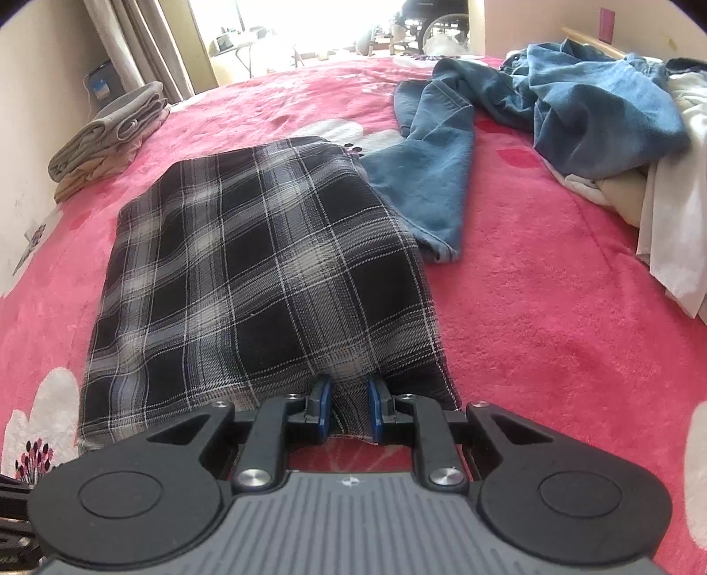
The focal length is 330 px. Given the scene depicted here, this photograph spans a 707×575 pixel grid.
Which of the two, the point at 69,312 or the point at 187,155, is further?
the point at 187,155

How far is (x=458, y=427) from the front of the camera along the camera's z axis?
8.5 centimetres

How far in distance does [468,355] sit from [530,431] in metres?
0.112

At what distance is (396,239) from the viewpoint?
6.65 inches

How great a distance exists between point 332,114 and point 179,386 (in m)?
0.394

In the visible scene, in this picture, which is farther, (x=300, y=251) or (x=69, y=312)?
(x=69, y=312)

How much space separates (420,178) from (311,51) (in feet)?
8.376

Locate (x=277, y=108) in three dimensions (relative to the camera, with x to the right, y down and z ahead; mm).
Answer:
(-118, -307, 447)

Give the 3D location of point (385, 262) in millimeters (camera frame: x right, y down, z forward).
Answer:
(17, -20, 164)

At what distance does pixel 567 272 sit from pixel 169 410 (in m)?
0.276

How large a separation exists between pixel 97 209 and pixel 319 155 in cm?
39.8

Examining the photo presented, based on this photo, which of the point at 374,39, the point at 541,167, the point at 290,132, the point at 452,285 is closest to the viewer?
the point at 452,285

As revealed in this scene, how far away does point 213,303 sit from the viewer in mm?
182

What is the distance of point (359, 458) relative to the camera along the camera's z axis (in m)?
0.154

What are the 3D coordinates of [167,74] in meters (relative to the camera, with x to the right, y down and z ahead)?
(-0.892, -1.103, 1.111)

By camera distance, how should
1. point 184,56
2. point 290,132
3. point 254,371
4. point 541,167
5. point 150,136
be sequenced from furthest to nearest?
point 184,56, point 150,136, point 290,132, point 541,167, point 254,371

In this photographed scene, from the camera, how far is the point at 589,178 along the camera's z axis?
9.61 inches

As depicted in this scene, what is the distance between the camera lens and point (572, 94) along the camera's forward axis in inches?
8.83

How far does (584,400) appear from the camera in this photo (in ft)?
0.497

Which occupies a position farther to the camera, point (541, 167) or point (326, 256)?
point (541, 167)

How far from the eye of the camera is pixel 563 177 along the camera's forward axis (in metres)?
0.269

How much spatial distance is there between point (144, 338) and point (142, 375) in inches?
1.11

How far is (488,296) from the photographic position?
20.2cm
